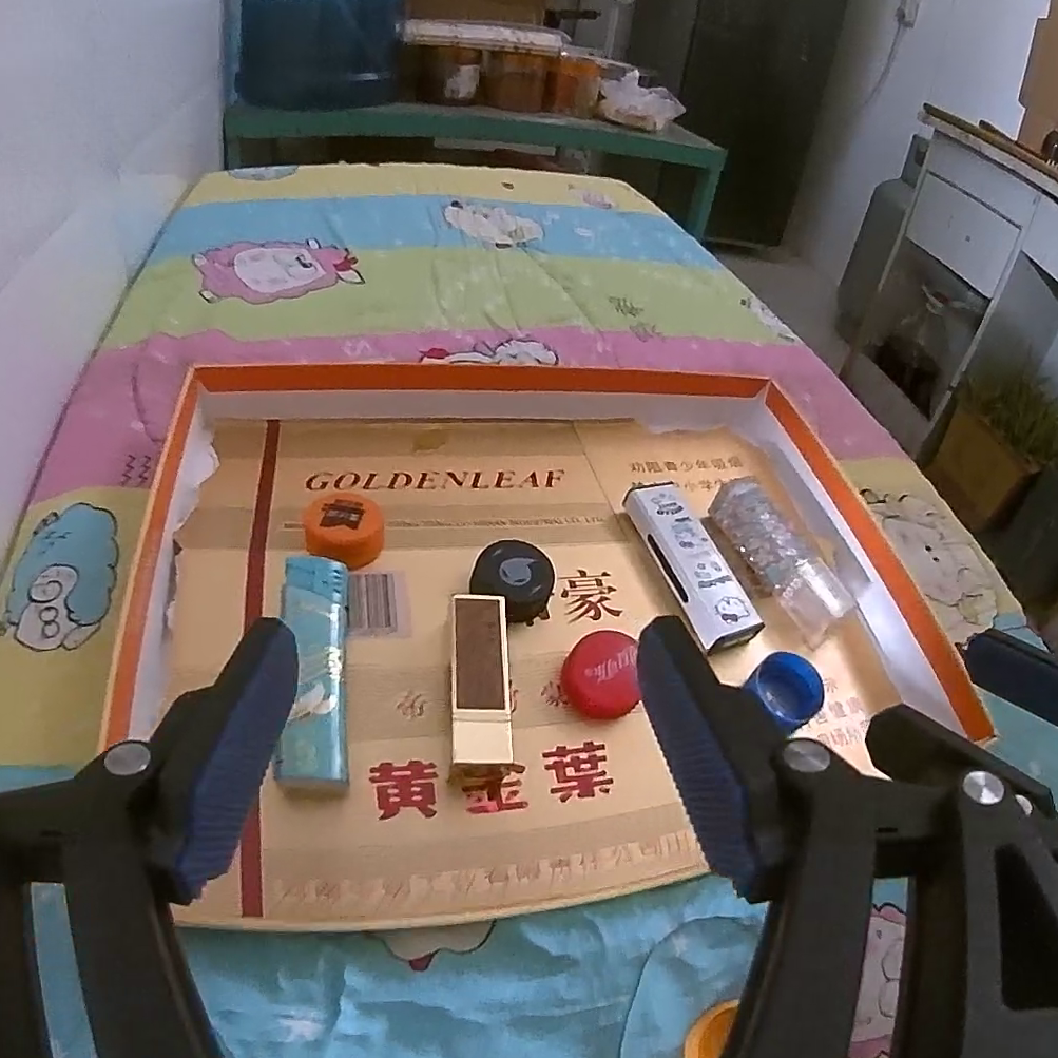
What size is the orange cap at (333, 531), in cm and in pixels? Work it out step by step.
Real size ≈ 2.9 cm
Opposite edges: (304, 531), (383, 531)
Size in pixels = 383 - 304 = 79 px
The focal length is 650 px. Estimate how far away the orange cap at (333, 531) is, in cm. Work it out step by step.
Depth = focal length · real size / size in pixels = 650 · 2.9 / 79 = 23.9 cm
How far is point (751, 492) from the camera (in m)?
0.266
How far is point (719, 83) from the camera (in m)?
1.671
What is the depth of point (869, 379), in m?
1.372
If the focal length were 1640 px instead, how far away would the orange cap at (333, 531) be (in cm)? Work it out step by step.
Depth = focal length · real size / size in pixels = 1640 · 2.9 / 79 = 60.2 cm
